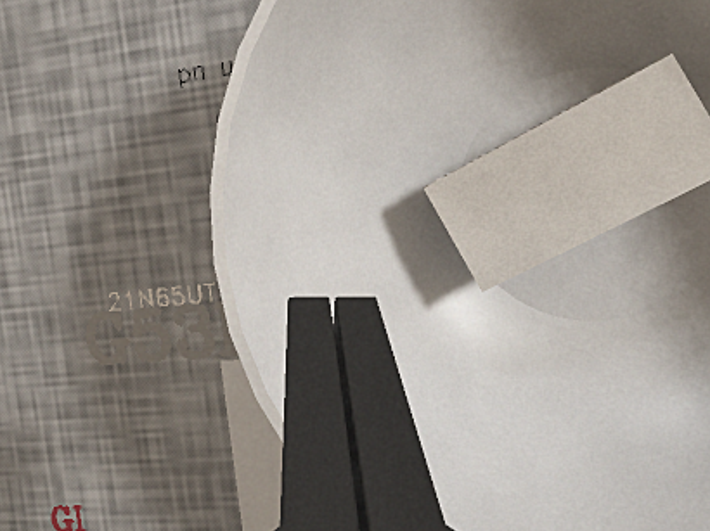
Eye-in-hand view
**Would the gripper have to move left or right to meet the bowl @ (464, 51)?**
In this image, the bowl @ (464, 51) sits on the gripper's right.

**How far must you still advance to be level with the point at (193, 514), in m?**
The along-axis distance from the fingertips to the point at (193, 514) works out to 0.076 m.

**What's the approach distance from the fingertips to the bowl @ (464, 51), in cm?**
The bowl @ (464, 51) lies ahead of the gripper tips, along the gripper axis, by 11.7 cm.

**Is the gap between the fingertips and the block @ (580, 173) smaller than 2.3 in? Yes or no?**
No.

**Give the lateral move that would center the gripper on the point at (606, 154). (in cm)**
The left/right displacement of the point at (606, 154) relative to the tool tip is 7.8 cm to the right.

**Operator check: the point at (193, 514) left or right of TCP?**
Relative to my fingers, the point at (193, 514) is on my left.

